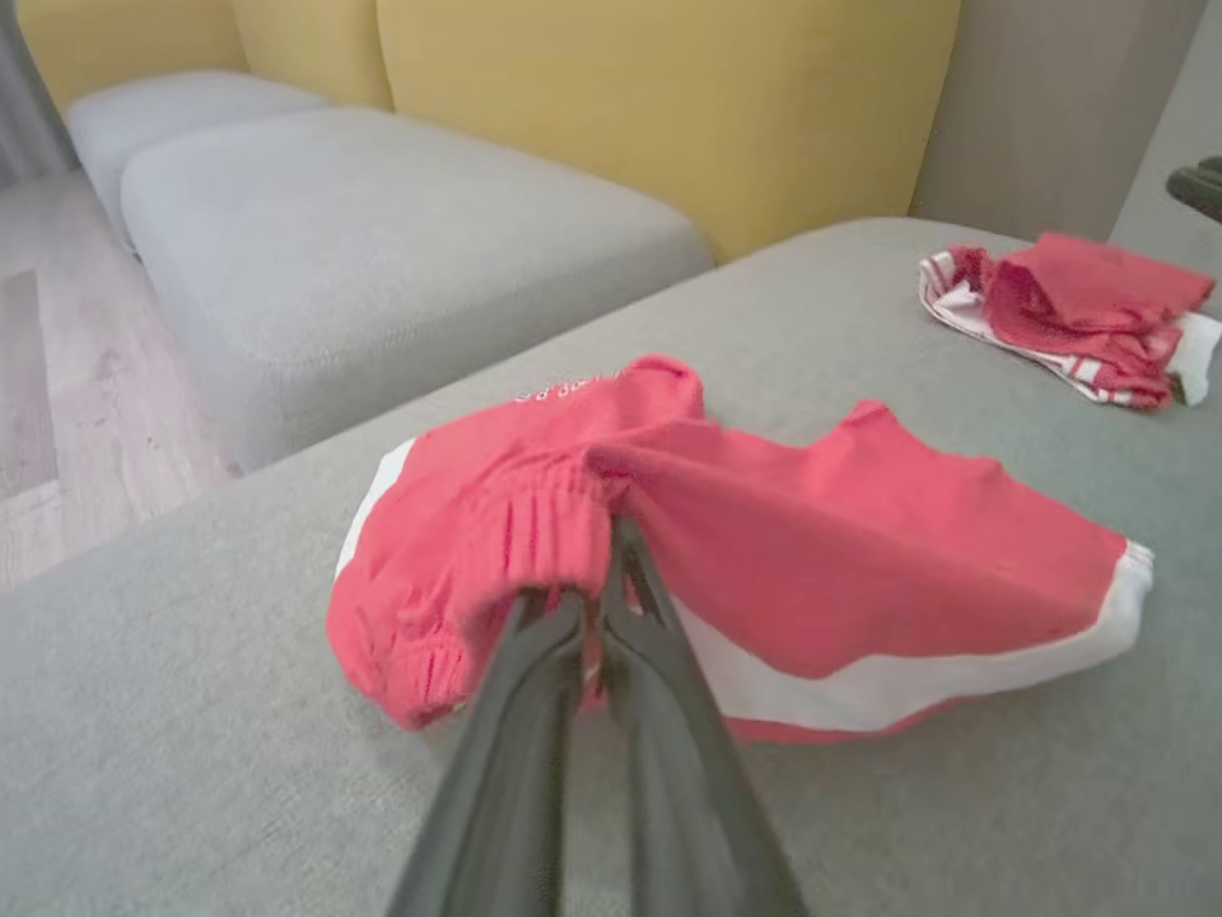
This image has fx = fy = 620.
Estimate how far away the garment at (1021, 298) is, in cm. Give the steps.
Real size: about 20.1 cm
Endpoints: (920, 268), (1209, 355)
Size in pixels = sqrt((1209 - 920)^2 + (355 - 268)^2) = 302 px
Distance from the camera = focal length * real size / size in pixels = 620 * 20.1 / 302 = 41.3 cm
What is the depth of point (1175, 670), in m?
0.247
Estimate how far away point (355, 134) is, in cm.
106.2
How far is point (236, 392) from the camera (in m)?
0.575
